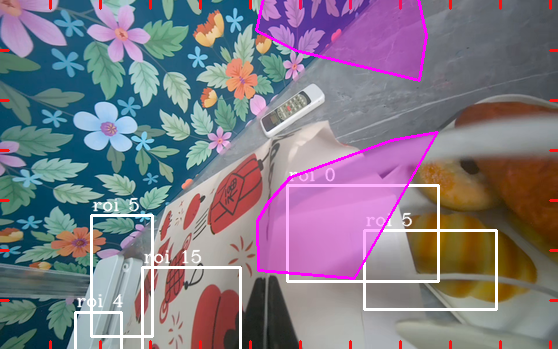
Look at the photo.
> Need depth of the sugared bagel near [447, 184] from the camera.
0.197 m
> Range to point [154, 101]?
0.364 m
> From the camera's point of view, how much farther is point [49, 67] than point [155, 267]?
0.082 m
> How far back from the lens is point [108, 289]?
0.339 m
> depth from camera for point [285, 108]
0.395 m
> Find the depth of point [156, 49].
0.329 m
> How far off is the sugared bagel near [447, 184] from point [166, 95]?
0.439 m
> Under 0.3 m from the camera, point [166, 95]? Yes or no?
no
